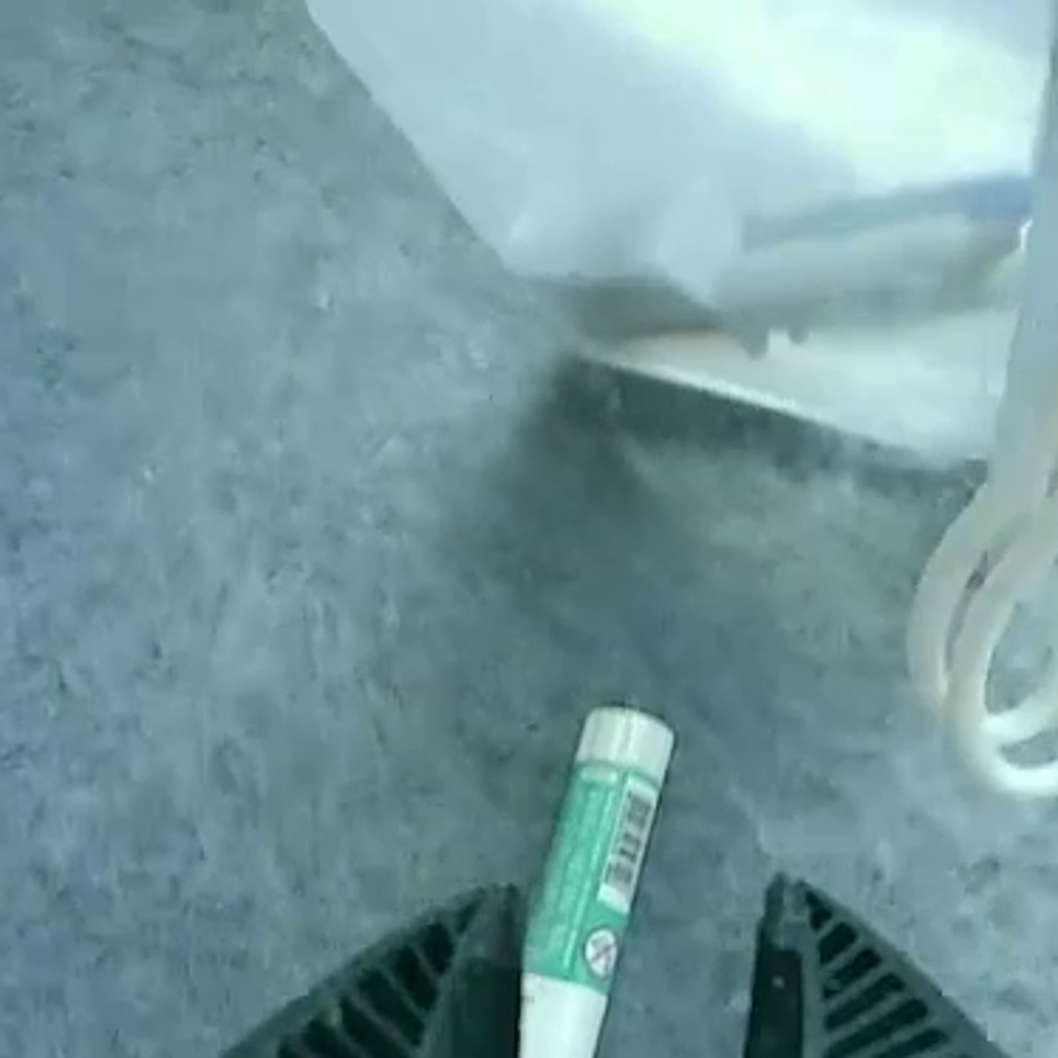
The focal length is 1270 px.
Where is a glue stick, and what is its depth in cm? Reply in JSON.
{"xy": [595, 900], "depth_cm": 25.4}
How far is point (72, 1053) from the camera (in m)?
0.272
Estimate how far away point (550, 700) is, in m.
0.297
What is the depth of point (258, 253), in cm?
38.7
